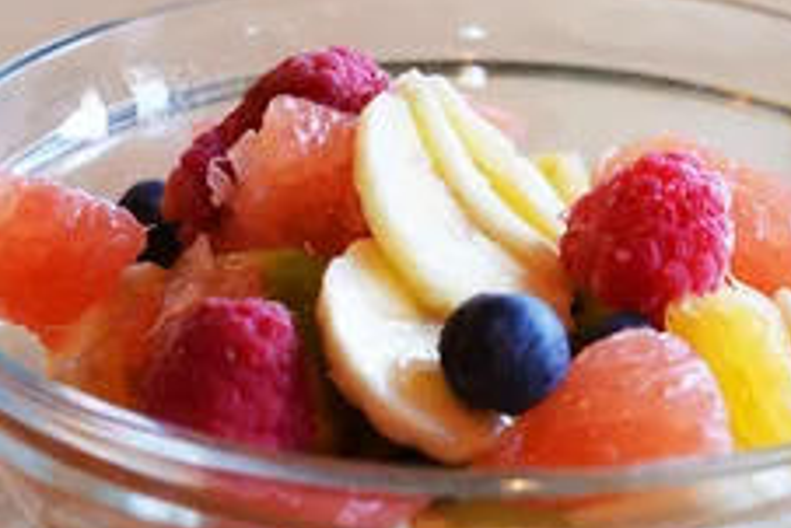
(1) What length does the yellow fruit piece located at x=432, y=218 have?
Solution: 1.2 in.
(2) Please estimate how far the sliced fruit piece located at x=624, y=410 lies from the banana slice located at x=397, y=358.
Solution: 1.1 in.
